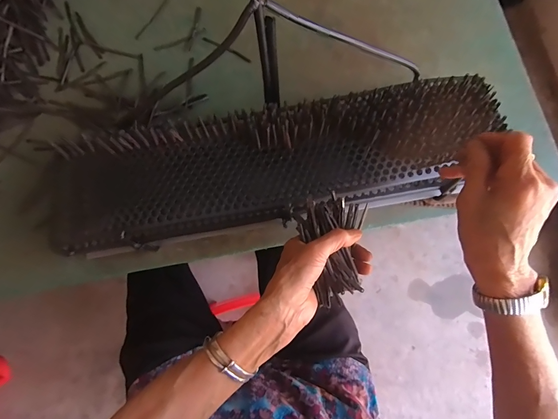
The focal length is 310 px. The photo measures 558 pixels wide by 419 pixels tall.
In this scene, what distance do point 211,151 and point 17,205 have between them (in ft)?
1.150

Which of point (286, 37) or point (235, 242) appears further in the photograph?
point (286, 37)

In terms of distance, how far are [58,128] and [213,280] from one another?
65.9 centimetres

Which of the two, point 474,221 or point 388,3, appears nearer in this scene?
point 474,221

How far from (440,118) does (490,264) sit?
0.206 meters

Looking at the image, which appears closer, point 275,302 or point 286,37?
point 275,302

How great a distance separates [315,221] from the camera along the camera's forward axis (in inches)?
13.53

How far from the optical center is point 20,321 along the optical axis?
1.099m

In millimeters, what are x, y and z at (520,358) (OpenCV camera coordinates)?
(223, 138, 284)

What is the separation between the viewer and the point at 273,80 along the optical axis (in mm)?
386

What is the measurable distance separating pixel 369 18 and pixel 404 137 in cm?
30.7

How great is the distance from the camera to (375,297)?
107.7 cm

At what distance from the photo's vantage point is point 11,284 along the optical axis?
481mm

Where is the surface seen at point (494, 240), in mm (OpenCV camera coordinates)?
(186, 26, 265)

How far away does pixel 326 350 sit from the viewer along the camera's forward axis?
1.528 ft

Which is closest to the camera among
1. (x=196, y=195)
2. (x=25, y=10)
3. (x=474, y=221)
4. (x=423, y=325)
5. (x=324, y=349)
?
(x=474, y=221)

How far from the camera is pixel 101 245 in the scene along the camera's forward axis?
0.424m

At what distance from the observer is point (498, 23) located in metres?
0.558

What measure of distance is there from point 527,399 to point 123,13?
2.561ft

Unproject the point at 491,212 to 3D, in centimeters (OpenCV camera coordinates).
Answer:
(18.1, 0.2, 26.2)

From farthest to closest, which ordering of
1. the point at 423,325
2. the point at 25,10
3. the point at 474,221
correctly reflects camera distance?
1. the point at 423,325
2. the point at 25,10
3. the point at 474,221

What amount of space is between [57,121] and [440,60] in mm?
666

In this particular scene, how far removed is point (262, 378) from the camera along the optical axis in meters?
0.422
